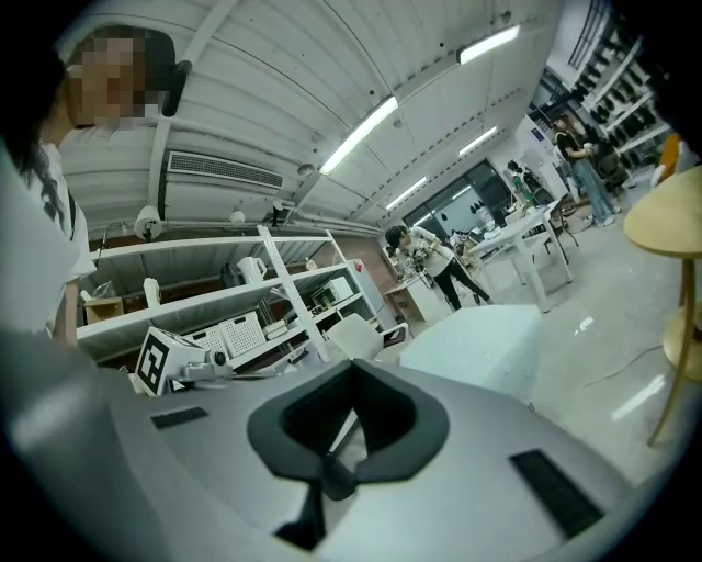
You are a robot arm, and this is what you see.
From where the picture was taken, the tablecloth at x=494, y=340 is about 0.40 metres away.
The estimated depth of point x=286, y=210 from the camera is 2.22 metres.
Between point x=238, y=334 and point x=461, y=149, the one lying at greater depth is point x=461, y=149.
Point x=363, y=197 lies at roughly 3.67 metres from the camera.
The distance of the tablecloth at x=494, y=340 from point x=238, y=334 is about 1.21 metres.
Of point x=302, y=142 and point x=433, y=141, the camera is farther from point x=433, y=141.
The 3D distance between point x=321, y=206 and point x=363, y=197 comes to 1.11 metres.
Seen from the camera, point x=321, y=206 lies at a depth of 3.21 metres.
